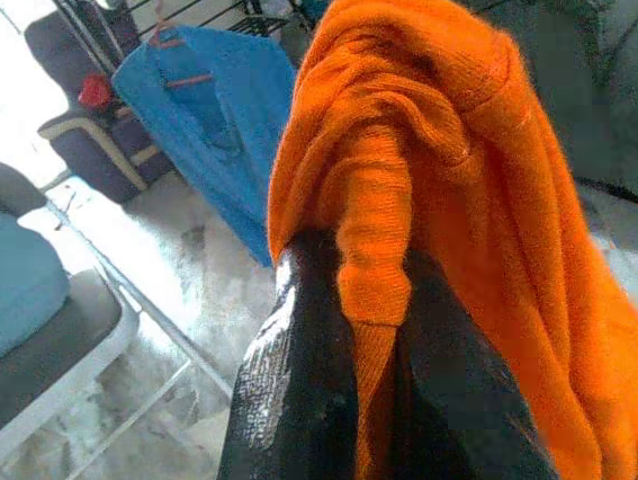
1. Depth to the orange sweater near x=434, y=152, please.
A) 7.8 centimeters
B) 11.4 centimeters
A
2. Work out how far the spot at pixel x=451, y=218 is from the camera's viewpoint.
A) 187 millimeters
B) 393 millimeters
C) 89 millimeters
C
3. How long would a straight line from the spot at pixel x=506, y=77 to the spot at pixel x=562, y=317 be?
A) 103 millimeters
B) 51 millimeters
B
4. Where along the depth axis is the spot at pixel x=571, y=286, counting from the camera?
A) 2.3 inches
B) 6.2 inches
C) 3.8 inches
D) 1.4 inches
C
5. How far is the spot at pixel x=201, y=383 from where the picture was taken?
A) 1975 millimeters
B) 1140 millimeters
B
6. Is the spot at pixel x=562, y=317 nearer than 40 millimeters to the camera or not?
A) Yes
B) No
B
